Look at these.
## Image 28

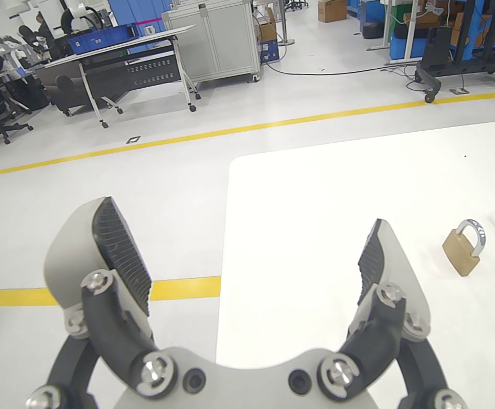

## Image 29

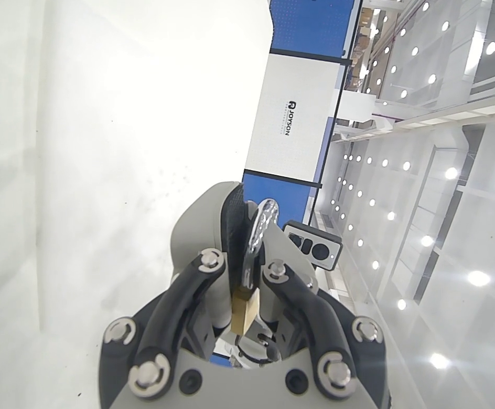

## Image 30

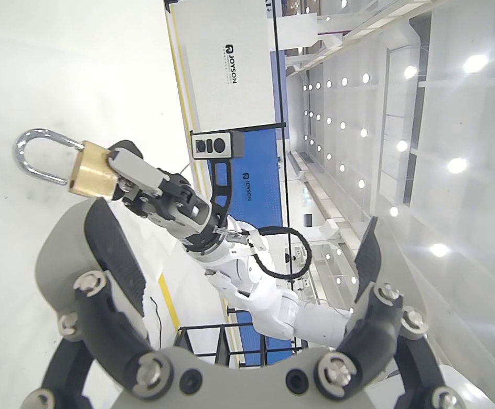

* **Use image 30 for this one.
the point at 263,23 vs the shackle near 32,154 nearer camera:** the shackle near 32,154
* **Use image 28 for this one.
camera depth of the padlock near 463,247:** 26 centimeters
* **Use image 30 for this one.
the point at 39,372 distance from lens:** 20 centimeters
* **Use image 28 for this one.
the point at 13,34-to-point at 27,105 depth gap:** 78 centimeters
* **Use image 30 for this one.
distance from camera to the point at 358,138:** 577 centimeters
